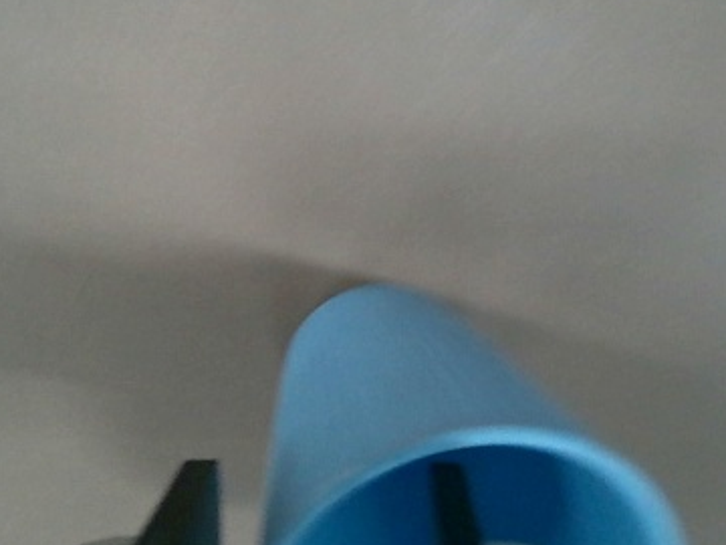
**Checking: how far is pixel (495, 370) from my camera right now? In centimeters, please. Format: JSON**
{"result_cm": 16.3}

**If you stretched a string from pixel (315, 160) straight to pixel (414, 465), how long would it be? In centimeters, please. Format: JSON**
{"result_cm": 8.1}

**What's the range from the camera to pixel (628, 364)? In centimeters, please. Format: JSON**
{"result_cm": 23.2}

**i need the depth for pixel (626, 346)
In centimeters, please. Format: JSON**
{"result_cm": 23.0}

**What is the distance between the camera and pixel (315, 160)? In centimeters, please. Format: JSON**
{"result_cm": 20.2}

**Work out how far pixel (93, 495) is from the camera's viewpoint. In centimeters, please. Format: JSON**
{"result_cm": 22.8}

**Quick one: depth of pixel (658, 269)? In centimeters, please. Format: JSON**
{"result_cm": 22.3}

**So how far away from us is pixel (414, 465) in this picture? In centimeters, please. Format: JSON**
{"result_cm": 19.4}

